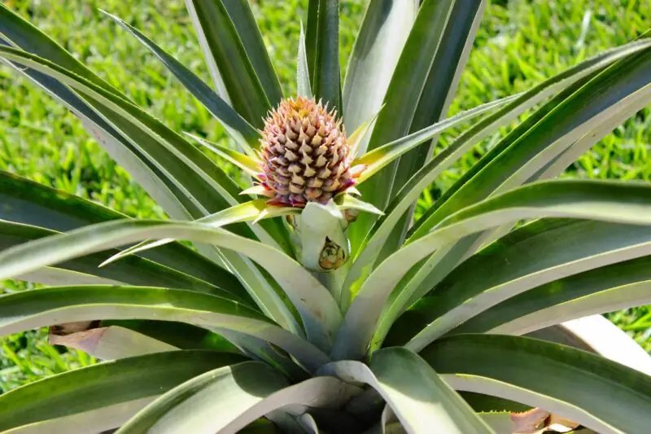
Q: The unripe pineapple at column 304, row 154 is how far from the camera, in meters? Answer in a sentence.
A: The distance from the camera to the unripe pineapple at column 304, row 154 is 0.901 meters.
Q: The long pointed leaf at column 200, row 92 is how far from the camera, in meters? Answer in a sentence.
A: The distance from the camera to the long pointed leaf at column 200, row 92 is 0.999 meters.
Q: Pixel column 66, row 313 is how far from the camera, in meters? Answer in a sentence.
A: The distance from the camera to pixel column 66, row 313 is 0.841 meters.
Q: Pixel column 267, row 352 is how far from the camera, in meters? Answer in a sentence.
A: The distance from the camera to pixel column 267, row 352 is 1.007 meters.
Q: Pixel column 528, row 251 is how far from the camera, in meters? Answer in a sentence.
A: The distance from the camera to pixel column 528, row 251 is 0.959 meters.
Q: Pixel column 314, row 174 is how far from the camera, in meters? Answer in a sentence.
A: The distance from the camera to pixel column 314, row 174 is 0.903 meters.
